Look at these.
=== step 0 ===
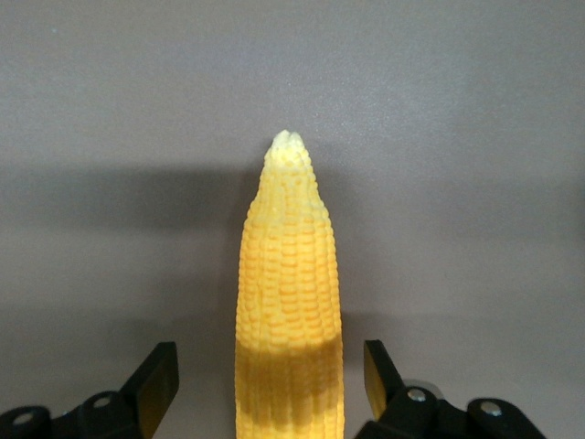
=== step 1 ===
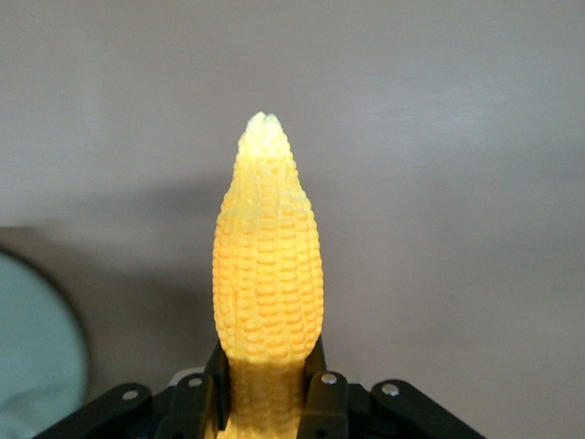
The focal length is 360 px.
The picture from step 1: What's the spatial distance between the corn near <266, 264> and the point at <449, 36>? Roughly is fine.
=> 291 millimetres
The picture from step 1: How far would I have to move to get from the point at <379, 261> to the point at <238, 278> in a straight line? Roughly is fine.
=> 246 millimetres
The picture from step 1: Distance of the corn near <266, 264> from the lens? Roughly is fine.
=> 113 millimetres
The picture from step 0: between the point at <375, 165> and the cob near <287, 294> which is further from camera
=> the point at <375, 165>
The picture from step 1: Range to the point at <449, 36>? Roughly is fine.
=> 300 millimetres
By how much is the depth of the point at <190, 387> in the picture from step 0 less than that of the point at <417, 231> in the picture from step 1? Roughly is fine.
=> 157 millimetres
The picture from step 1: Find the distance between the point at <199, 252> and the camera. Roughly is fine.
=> 345 millimetres
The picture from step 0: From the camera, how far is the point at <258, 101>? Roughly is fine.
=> 151 millimetres
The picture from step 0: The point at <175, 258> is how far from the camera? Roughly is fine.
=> 162 millimetres
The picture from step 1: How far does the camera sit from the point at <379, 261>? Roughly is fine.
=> 338 millimetres
